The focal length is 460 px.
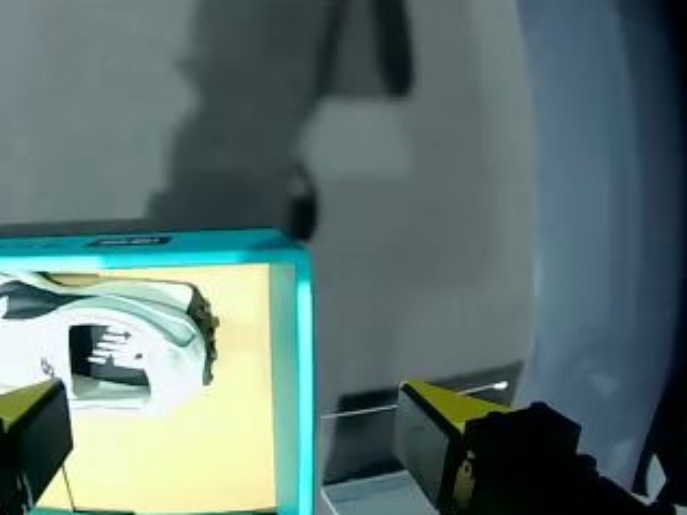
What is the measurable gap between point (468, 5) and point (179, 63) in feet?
0.953

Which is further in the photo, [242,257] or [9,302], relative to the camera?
[9,302]

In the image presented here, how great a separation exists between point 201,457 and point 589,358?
0.464 metres

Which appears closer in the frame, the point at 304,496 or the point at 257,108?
the point at 304,496

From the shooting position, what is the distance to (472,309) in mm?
447

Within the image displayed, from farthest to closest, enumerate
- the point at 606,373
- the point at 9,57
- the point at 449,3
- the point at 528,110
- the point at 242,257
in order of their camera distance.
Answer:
the point at 606,373
the point at 528,110
the point at 449,3
the point at 9,57
the point at 242,257

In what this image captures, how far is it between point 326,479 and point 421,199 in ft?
0.963

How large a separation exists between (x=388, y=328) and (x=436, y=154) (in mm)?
166

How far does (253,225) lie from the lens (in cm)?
37.5

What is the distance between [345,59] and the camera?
37.6cm

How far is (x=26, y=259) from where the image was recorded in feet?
0.671

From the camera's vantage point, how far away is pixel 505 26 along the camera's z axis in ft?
1.365

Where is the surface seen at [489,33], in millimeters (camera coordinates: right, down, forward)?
(160, -222, 412)

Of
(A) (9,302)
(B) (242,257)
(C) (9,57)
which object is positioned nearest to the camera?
(B) (242,257)

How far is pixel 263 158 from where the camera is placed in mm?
369

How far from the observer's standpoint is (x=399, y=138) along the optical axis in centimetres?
39.9

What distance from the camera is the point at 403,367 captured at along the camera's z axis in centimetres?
43.5

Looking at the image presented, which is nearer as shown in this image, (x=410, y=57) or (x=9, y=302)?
(x=9, y=302)

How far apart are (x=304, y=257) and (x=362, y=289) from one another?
0.170 meters

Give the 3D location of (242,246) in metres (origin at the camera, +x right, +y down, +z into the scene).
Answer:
(-0.058, -0.006, 0.257)

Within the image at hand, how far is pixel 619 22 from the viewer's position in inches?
18.30

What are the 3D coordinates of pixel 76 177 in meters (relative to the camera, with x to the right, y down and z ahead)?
(-0.220, -0.065, 0.328)

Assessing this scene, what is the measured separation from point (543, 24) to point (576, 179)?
0.574 ft
